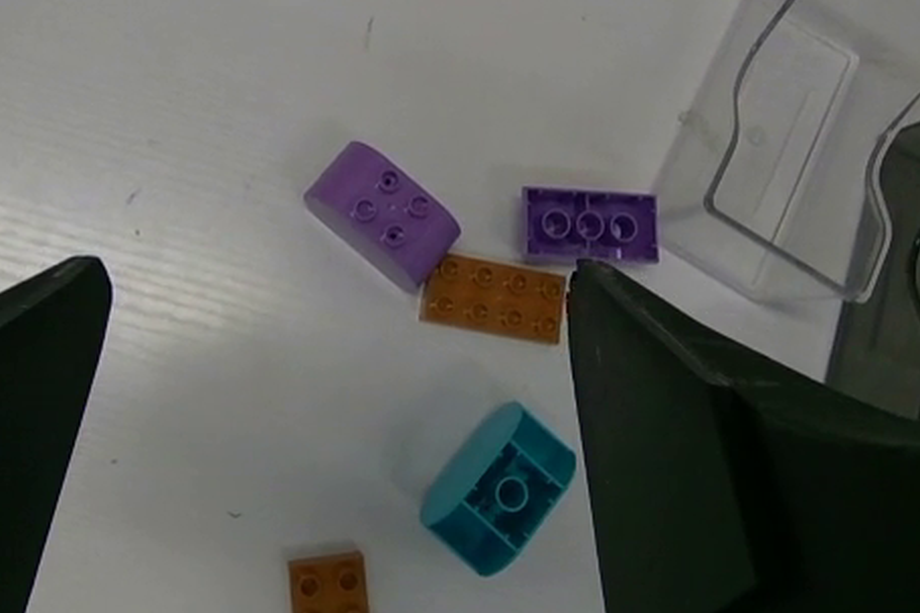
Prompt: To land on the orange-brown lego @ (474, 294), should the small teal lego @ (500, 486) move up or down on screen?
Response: Up

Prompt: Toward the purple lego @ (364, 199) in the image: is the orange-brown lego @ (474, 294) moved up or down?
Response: Up

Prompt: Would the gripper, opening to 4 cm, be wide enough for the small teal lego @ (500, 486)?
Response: No

